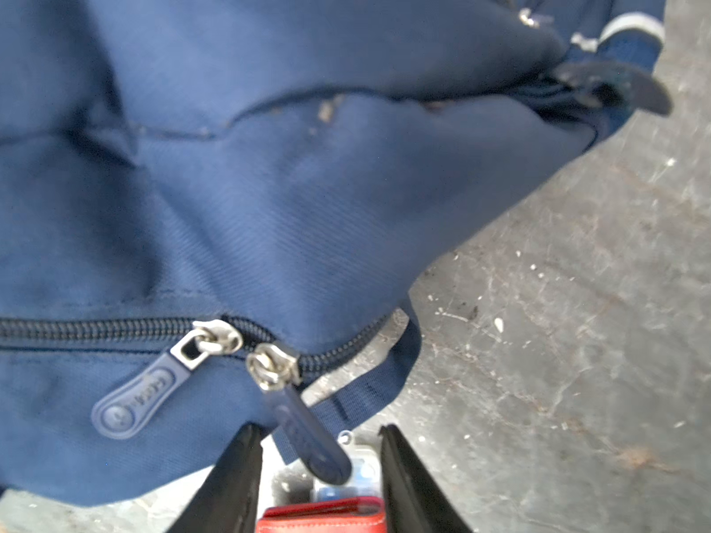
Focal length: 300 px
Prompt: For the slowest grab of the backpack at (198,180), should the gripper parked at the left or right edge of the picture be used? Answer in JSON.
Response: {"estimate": "right"}

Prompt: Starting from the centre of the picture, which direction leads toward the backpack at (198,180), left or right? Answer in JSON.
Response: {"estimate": "left"}

